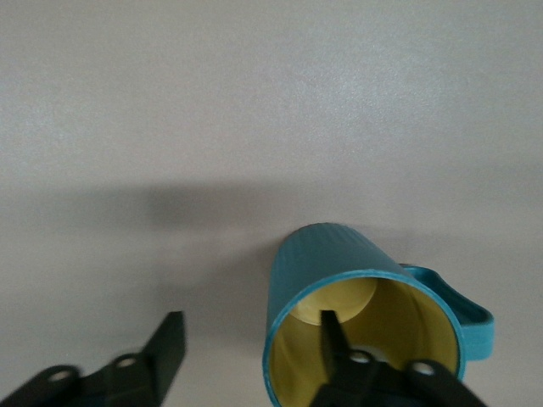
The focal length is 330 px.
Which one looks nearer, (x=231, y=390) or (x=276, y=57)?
(x=276, y=57)

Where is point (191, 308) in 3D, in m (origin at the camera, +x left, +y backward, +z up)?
(0.057, -0.228, -0.072)

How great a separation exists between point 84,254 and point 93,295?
0.098ft

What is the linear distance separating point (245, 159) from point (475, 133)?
148 mm

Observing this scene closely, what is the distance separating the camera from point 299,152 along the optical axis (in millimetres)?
210

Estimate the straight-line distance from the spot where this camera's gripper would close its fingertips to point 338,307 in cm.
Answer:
7.6

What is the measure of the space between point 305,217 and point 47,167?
0.173 meters

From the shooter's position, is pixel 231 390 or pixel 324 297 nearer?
pixel 324 297

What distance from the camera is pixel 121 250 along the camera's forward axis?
0.727 ft

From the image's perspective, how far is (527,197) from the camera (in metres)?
0.214

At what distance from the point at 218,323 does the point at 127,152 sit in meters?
0.131

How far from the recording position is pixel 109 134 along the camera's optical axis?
20.9 centimetres

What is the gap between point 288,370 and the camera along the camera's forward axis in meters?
0.160

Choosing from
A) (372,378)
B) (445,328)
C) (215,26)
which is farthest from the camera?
(215,26)

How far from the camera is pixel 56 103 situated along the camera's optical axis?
206mm

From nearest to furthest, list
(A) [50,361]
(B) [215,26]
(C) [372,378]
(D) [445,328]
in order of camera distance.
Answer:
(C) [372,378]
(D) [445,328]
(B) [215,26]
(A) [50,361]

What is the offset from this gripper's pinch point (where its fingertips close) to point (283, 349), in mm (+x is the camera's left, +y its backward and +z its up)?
(-16, -7, -16)

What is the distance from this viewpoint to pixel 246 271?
0.223 meters

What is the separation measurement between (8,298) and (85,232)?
0.075m

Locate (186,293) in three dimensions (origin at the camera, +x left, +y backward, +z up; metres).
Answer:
(0.060, -0.226, -0.062)

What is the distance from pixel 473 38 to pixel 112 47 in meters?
0.221

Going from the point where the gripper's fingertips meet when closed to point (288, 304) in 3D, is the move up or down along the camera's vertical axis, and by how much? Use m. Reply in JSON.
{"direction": "up", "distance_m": 0.022}

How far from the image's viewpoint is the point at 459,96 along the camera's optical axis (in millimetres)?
204

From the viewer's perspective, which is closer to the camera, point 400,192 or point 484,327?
point 484,327

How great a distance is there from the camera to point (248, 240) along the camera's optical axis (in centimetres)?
22.0

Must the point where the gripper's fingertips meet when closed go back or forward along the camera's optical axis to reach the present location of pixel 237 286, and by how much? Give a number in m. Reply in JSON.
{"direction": "forward", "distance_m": 0.061}

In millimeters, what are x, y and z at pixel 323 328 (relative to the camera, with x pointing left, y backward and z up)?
(-21, -139, -53)
